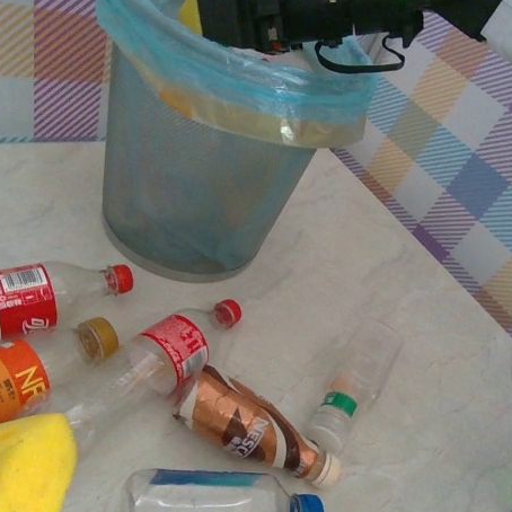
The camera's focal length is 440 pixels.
Operator: False or true: from the camera, it is false that the brown bottle at [247, 432] is right of the red-label bottle at [24, 301]?
A. false B. true
Robot: A
Operator: To make space for a caption beside the brown bottle at [247, 432], away from the red-label bottle at [24, 301], should the image be padded on the left or right edge?
A. left B. right
Robot: B
